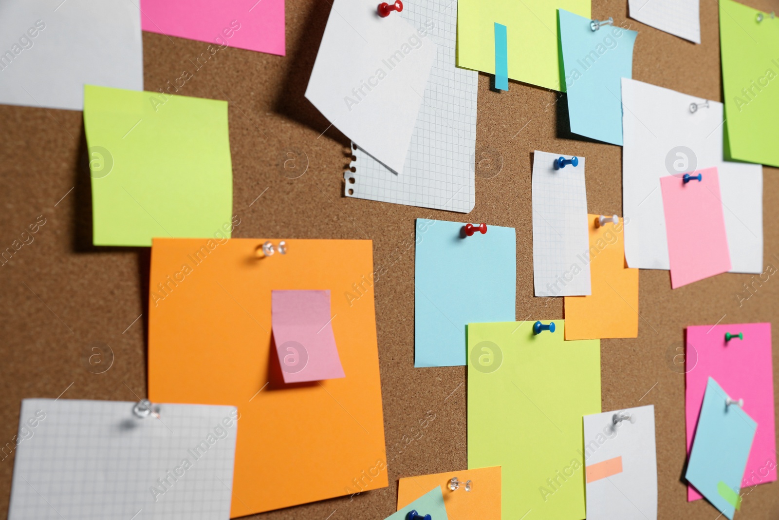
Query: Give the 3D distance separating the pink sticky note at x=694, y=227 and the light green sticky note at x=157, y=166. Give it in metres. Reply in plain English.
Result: The estimated distance from the light green sticky note at x=157, y=166 to the pink sticky note at x=694, y=227 is 0.350 m.
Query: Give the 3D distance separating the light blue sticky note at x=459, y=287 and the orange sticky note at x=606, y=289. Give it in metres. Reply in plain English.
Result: The estimated distance from the orange sticky note at x=606, y=289 to the light blue sticky note at x=459, y=287 is 0.110 m.
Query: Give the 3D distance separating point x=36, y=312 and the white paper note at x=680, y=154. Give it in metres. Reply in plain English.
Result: The estimated distance from the white paper note at x=680, y=154 to point x=36, y=312 is 0.397 m.
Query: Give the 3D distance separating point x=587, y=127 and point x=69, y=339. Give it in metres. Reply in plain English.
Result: The estimated distance from point x=69, y=339 to point x=587, y=127 is 0.309 m.
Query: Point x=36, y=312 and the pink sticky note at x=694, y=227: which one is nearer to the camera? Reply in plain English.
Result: Looking at point x=36, y=312 and the pink sticky note at x=694, y=227, the camera sits closer to point x=36, y=312.
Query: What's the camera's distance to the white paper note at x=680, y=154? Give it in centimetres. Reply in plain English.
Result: Seen from the camera, the white paper note at x=680, y=154 lies at a depth of 44.5 cm.
